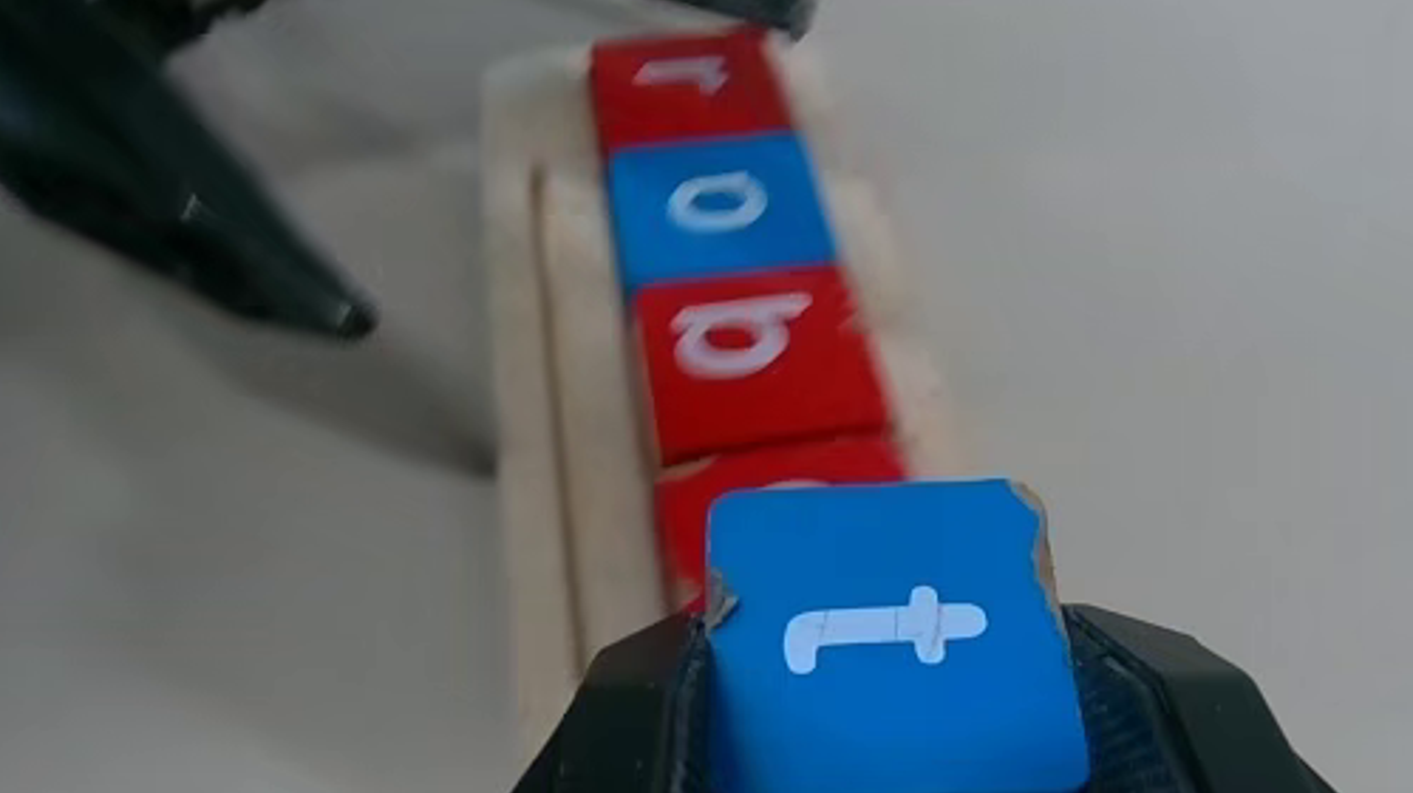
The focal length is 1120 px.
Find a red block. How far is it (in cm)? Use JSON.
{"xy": [661, 92], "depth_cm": 18.5}
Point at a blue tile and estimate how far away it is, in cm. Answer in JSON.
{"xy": [893, 666], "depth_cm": 9.0}
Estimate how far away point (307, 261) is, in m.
0.113
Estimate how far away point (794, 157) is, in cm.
17.5
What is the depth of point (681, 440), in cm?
14.0
